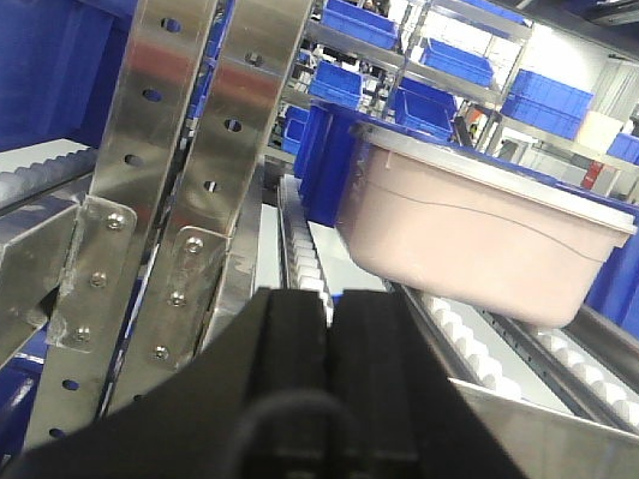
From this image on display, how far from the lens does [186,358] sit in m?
0.469

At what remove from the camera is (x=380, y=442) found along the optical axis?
7.2 centimetres

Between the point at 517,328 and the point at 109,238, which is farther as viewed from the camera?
the point at 517,328

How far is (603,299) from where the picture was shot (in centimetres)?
83.8

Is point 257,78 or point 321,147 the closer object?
point 257,78

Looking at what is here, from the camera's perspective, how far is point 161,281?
45.7cm

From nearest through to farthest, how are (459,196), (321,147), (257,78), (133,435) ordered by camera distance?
(133,435)
(257,78)
(459,196)
(321,147)

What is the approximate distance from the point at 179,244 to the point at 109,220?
0.054 metres

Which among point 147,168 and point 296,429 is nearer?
point 296,429

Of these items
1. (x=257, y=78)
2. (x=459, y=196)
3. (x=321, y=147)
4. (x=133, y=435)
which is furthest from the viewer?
(x=321, y=147)

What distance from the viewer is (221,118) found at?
0.414 m

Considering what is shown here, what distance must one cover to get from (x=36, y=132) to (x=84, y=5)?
132 mm

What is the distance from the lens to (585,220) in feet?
2.030

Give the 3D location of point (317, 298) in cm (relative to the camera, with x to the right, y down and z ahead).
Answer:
(0.0, 1.1, 11.3)

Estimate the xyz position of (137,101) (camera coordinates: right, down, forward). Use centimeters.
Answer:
(-12.3, -9.3, 39.5)

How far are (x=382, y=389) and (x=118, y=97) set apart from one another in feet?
1.184

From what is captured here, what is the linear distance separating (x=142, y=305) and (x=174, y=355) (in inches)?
1.88

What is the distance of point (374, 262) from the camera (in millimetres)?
637

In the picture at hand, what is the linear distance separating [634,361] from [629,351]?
22 millimetres

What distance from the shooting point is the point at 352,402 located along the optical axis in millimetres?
81

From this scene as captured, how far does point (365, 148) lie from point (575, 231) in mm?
240

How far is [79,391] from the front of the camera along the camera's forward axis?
1.566ft

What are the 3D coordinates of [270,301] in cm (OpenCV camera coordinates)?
(-0.9, 1.1, 10.9)
